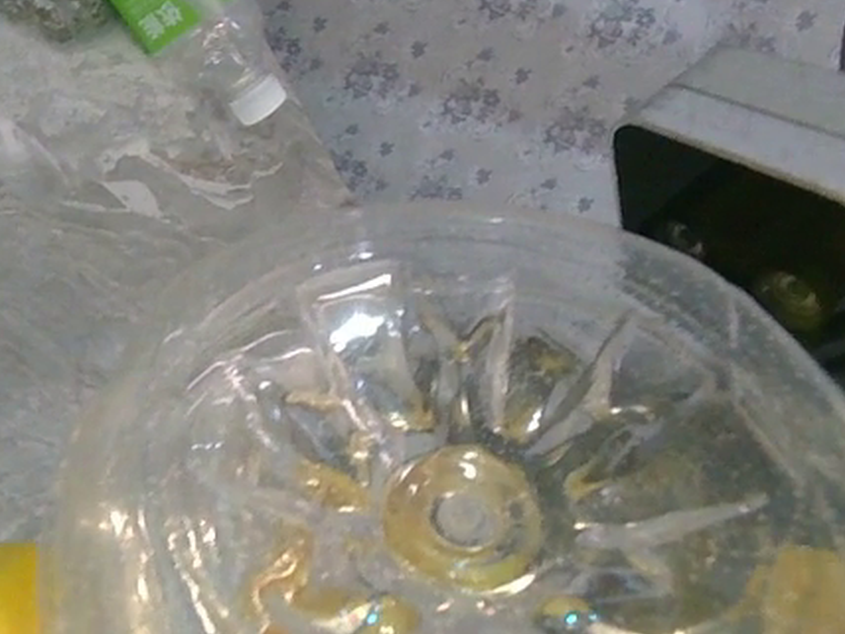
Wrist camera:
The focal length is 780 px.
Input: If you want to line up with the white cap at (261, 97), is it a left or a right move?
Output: left
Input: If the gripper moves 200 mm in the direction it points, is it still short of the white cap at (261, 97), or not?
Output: yes
